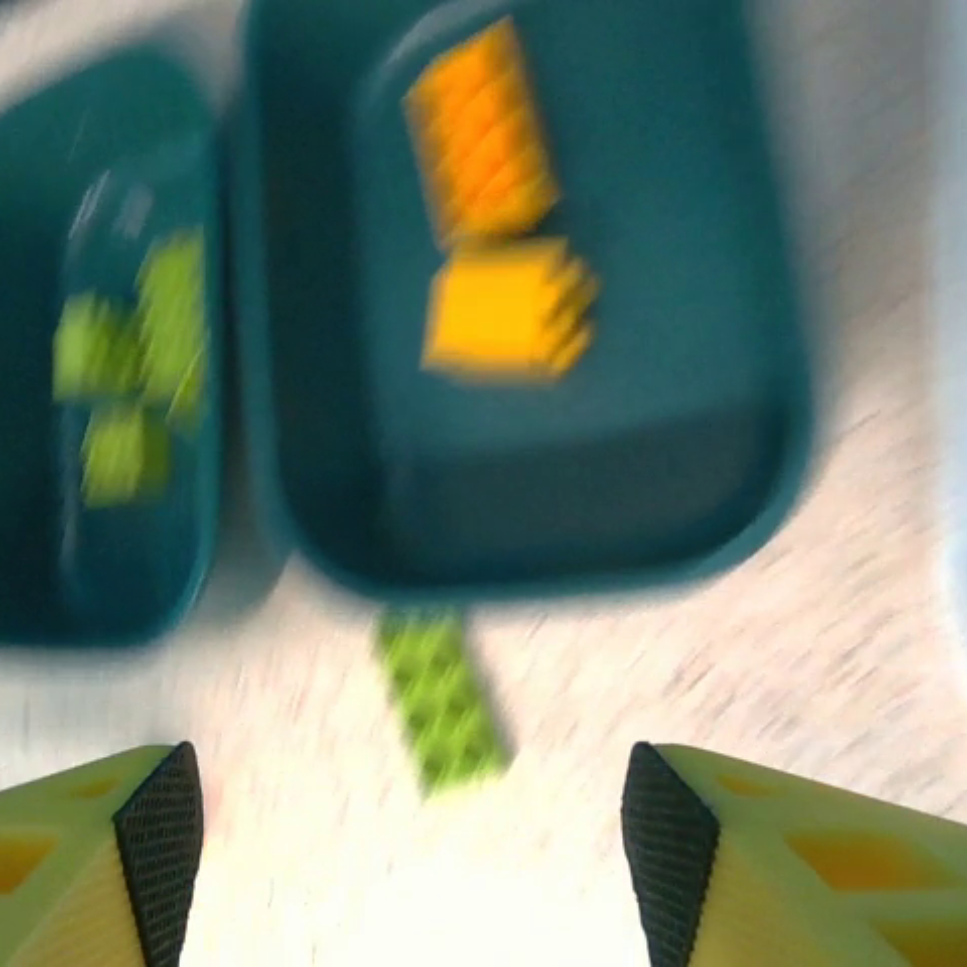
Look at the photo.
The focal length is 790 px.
If arms enter from the left and right edges of the photo and the nearer arm always does the grasp, should the left arm take the dark teal rounded plastic tub at (645, 472)?

no

If the photo were mistakenly rotated 180 degrees and then flipped left-to-right, which side of centre would the dark teal rounded plastic tub at (645, 472) be on, left or right?

right

